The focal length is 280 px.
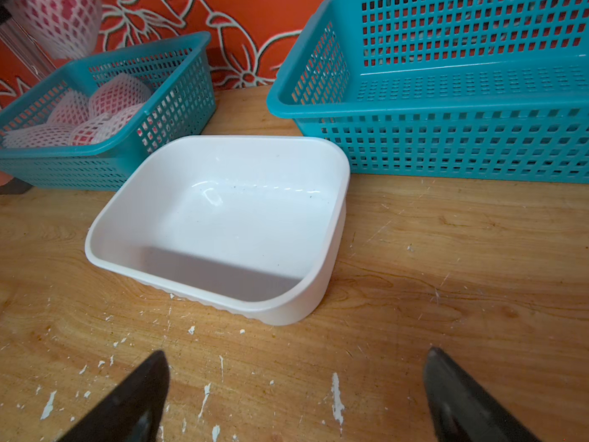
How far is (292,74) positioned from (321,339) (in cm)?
23.7

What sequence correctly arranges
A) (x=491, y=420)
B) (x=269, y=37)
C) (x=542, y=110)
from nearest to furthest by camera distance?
(x=491, y=420) → (x=542, y=110) → (x=269, y=37)

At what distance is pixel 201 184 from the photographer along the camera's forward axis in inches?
14.66

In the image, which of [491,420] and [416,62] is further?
[416,62]

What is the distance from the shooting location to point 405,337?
21.7cm

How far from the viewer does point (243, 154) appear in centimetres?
32.1

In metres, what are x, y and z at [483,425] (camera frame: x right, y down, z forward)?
(0.045, 0.045, 0.069)

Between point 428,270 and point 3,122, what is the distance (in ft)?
2.17

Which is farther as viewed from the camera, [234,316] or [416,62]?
[416,62]

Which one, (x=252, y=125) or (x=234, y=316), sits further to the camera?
(x=252, y=125)

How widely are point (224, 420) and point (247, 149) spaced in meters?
0.23

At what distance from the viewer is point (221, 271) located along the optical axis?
0.30m

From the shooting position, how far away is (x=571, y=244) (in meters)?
0.22

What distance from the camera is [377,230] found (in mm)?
275

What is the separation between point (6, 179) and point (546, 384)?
2.407 ft

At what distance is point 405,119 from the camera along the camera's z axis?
223 millimetres

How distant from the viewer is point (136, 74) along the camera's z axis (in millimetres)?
515

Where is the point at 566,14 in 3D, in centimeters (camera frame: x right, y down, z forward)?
(31.6, -22.3, 30.9)

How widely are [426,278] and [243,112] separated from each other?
375mm

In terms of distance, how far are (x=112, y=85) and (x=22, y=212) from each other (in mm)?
250

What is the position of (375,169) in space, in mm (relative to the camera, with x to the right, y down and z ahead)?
(87, -52, 300)

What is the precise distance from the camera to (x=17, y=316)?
0.34m

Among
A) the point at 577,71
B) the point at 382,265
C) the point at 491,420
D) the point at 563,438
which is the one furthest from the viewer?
the point at 577,71
